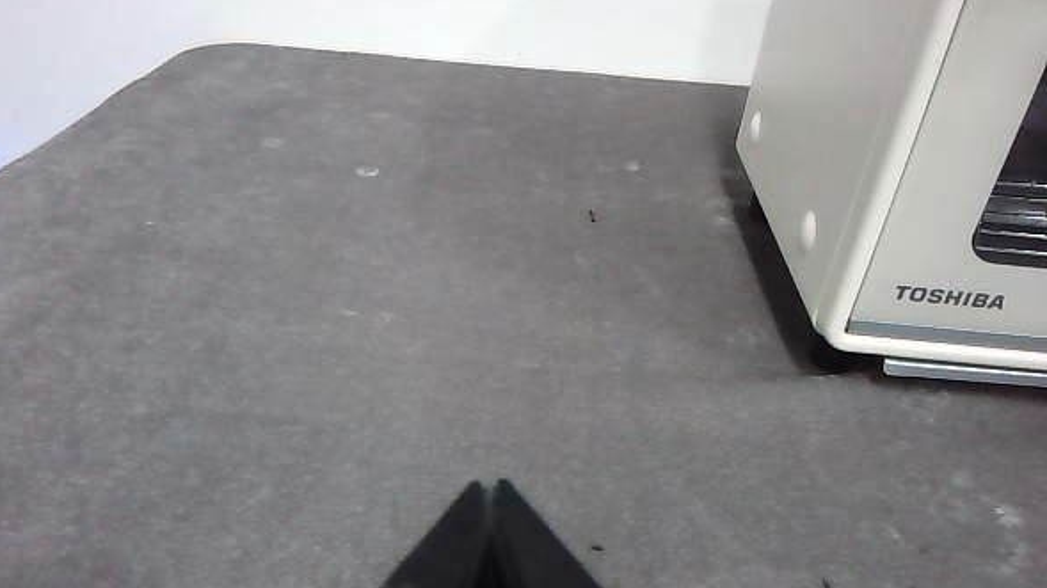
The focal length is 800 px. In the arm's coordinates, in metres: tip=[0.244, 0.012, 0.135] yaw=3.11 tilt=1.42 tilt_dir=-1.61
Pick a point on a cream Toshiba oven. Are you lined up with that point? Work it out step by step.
Cream Toshiba oven: at (895, 128)
Where the gripper would land if it went straight down: below the image
Error right in the image ≈ 0.136 m
Error up in the image ≈ 0.180 m
Image right, in the arm's axes = (cos(yaw), sin(yaw)) = (cos(3.11), sin(3.11)) = (-1.000, 0.032)
Image up, in the arm's axes = (-sin(yaw), cos(yaw)) = (-0.032, -1.000)
Move = error right × image right + error up × image up = 0.136 × (-1.000, 0.032) + 0.180 × (-0.032, -1.000) = (-0.142, -0.176) m
Goal = tip + move = (0.244, 0.012) + (-0.142, -0.176) = (0.102, -0.164) m
Distance to move = √((-0.142)² + (-0.176)²) = 0.226 m
Lined up (within 0.02 m)? 0.226 ≥ 0.02, so no
